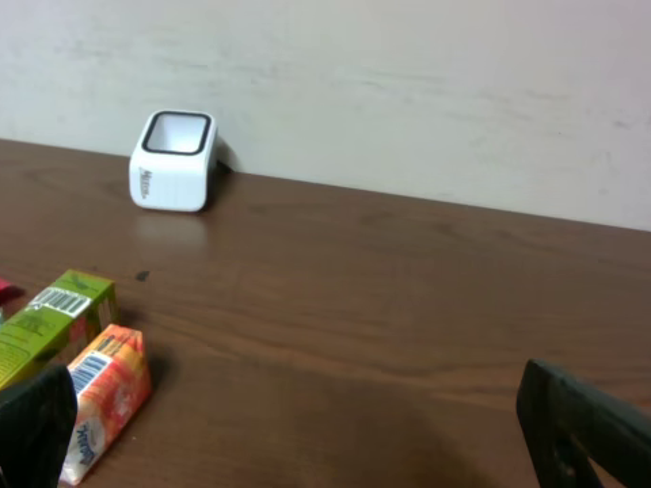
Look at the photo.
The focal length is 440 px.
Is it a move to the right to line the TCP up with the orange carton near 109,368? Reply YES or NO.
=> NO
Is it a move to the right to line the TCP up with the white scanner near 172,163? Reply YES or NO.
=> NO
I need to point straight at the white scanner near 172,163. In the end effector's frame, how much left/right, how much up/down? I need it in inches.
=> left: 5.2 and down: 2.0
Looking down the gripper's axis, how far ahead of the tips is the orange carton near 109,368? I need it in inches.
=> 4.6
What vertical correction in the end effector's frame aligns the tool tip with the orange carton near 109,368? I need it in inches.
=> down: 3.6
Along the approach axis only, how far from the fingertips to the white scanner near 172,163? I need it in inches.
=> 15.9
